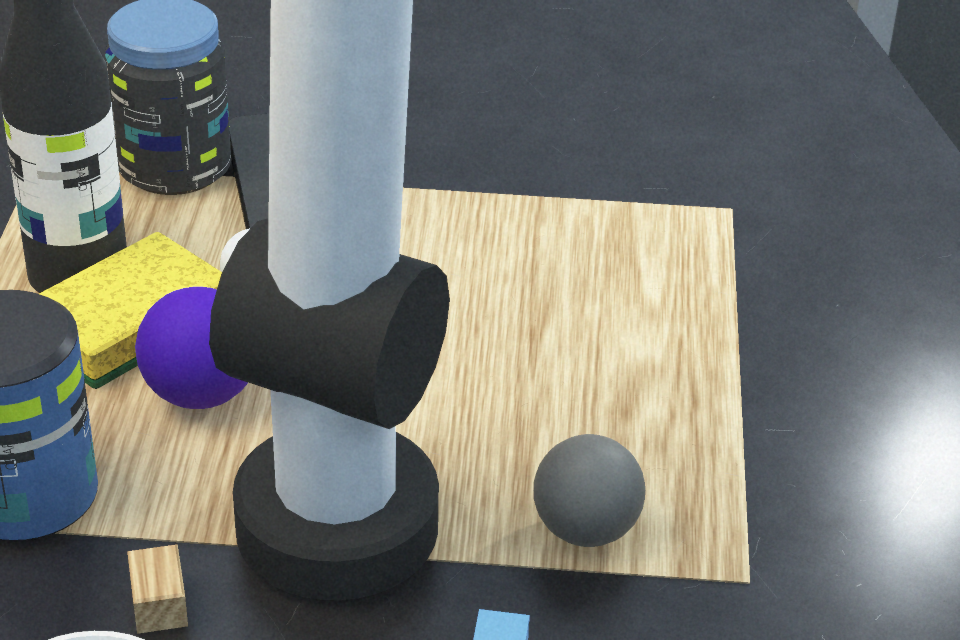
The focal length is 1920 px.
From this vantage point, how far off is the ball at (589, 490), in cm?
94.4 cm

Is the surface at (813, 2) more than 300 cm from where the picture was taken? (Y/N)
N

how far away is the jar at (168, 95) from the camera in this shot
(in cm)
116.6 cm

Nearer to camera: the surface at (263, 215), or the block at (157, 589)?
the block at (157, 589)

